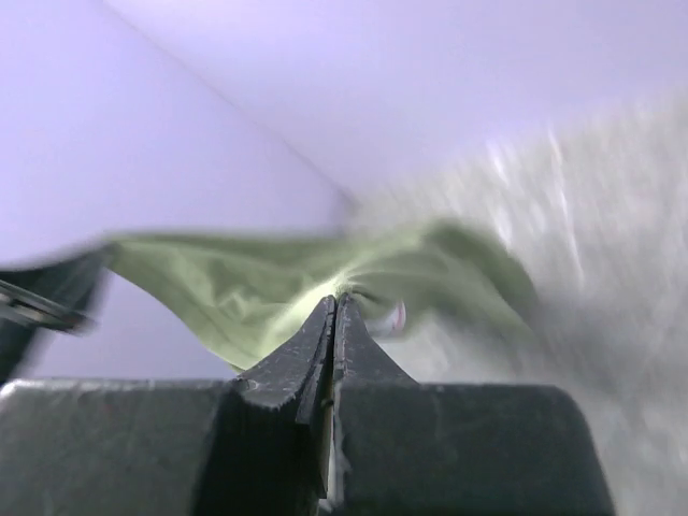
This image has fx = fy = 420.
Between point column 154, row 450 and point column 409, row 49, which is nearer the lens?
It's point column 154, row 450.

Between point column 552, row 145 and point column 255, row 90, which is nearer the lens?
It's point column 552, row 145.

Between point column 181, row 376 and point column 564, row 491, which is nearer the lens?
It's point column 564, row 491.

